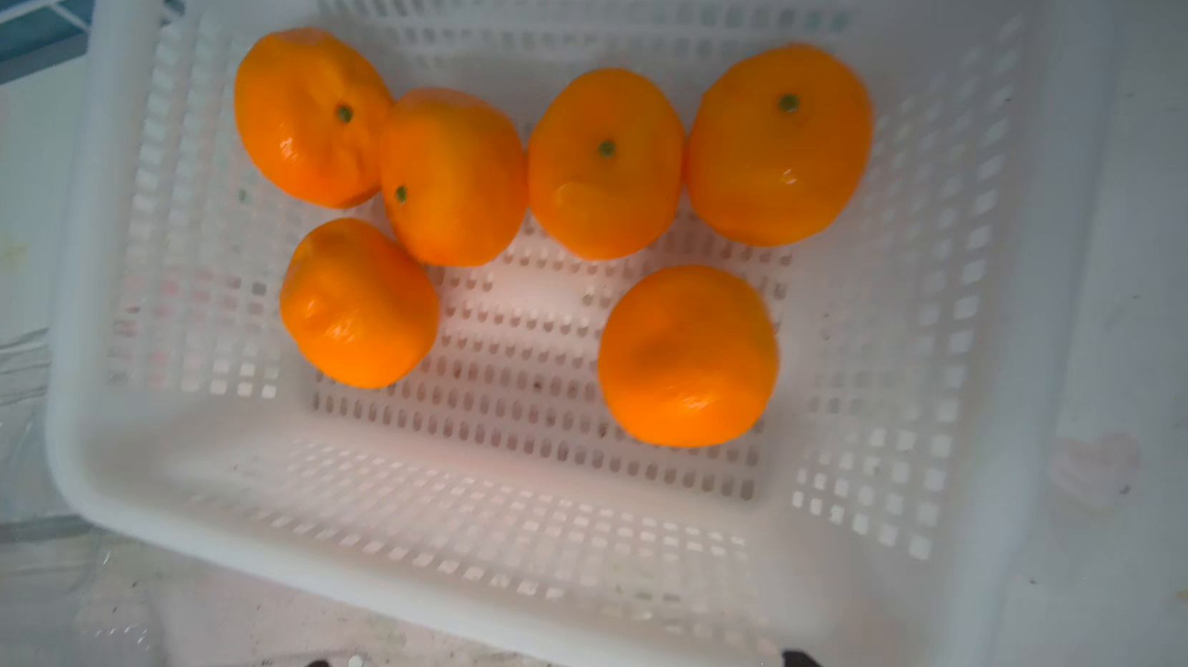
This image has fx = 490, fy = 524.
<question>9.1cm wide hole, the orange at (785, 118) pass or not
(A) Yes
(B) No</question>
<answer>A</answer>
